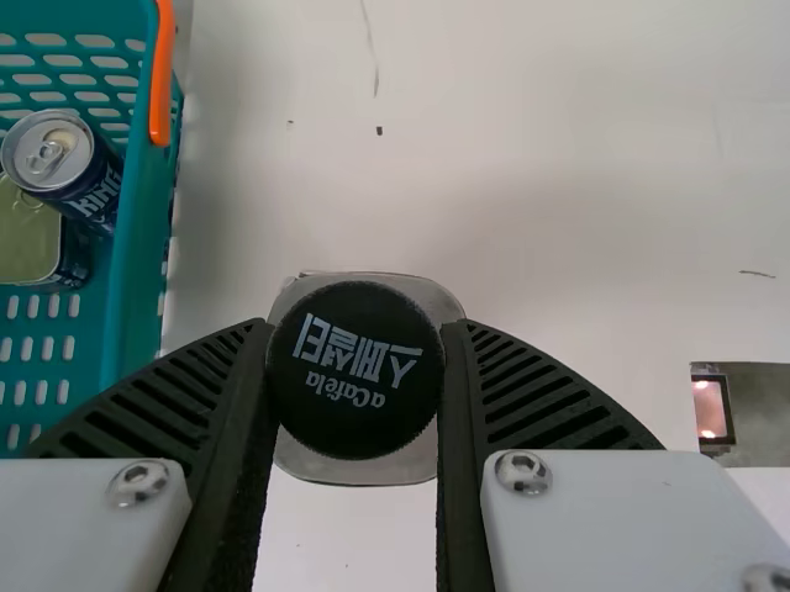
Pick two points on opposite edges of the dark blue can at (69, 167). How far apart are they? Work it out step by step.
Actual span ≈ 5.2 cm
Edge pixels: (48, 204), (91, 131)
Span in the image = sqrt((91 - 48)^2 + (204 - 131)^2) = 85 px
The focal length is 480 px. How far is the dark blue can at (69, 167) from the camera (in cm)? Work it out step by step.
Distance = focal length * actual span / span in the image = 480 * 5.2 / 85 = 29.4 cm
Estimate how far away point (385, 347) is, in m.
0.104
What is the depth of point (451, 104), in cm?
32.6
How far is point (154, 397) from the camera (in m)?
0.093
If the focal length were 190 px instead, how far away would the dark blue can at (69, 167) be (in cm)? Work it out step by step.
Distance = focal length * actual span / span in the image = 190 * 5.2 / 85 = 11.6 cm
